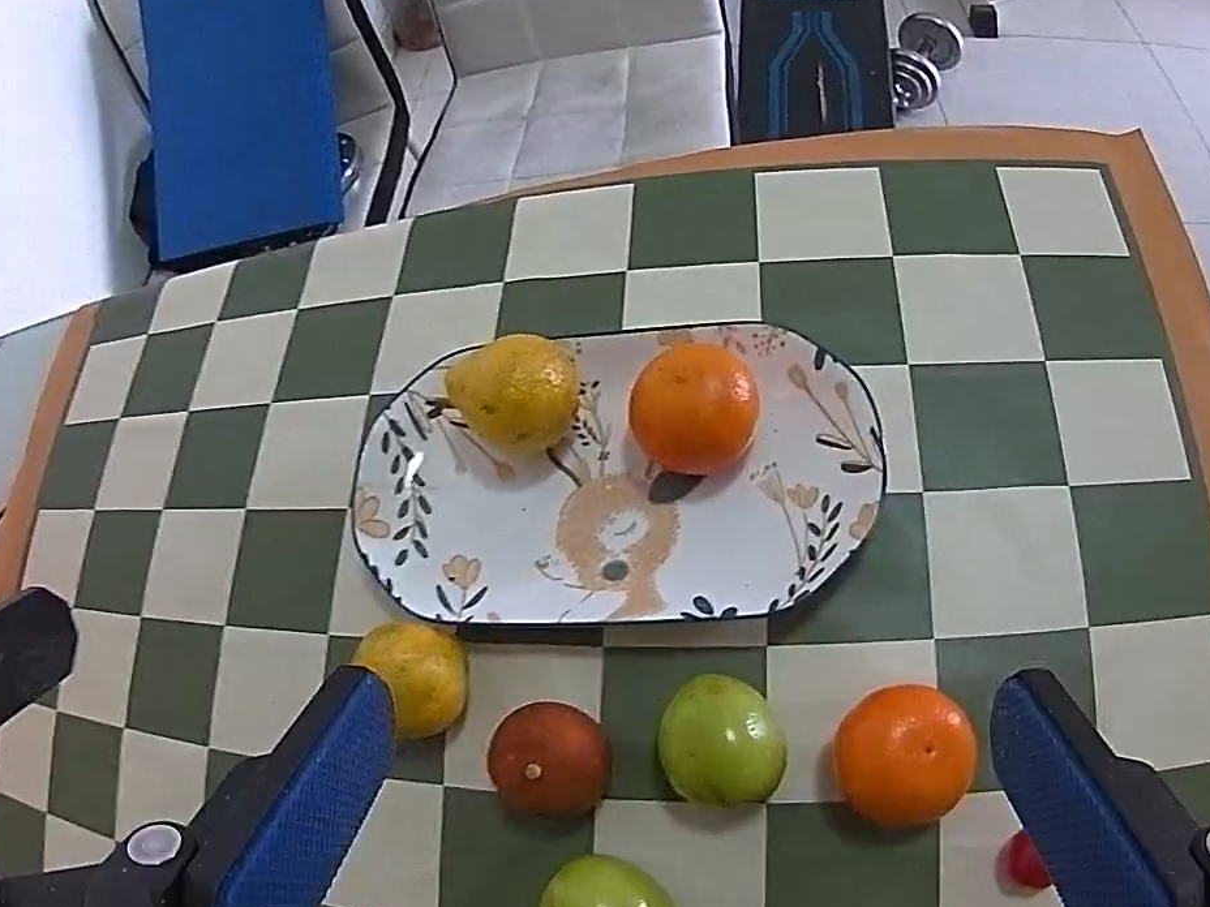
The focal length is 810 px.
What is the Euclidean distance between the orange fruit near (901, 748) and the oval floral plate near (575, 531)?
About 0.195 metres.

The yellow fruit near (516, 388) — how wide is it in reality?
I'd say 0.069 metres.

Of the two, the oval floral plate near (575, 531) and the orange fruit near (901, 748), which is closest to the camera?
Should be the orange fruit.

